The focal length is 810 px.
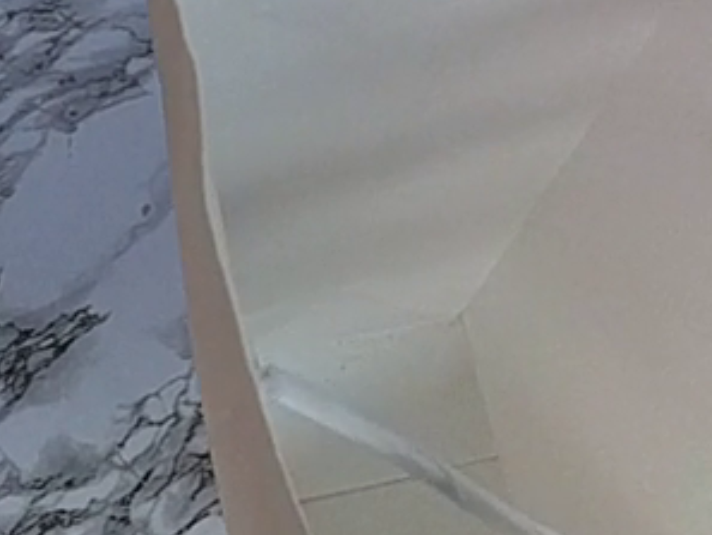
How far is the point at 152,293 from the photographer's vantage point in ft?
1.203

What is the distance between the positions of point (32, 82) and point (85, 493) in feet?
0.695

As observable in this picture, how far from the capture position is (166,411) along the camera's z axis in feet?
1.145

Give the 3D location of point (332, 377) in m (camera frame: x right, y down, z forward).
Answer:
(-0.010, 0.046, 0.340)

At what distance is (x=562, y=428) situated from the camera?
0.292 meters

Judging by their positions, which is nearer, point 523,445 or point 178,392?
point 523,445

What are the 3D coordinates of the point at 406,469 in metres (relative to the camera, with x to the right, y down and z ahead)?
(0.021, 0.085, 0.334)

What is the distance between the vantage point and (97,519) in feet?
1.076

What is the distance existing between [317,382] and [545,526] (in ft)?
0.366

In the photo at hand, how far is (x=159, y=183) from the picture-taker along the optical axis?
1.266 ft

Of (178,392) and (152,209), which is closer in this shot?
(178,392)

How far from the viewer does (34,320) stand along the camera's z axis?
355mm

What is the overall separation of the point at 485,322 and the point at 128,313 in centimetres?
16.1

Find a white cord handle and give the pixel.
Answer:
(492, 519)

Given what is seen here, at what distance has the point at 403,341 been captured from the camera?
1.134 feet

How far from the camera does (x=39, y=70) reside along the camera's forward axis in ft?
1.314

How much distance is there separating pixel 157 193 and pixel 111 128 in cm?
4.5
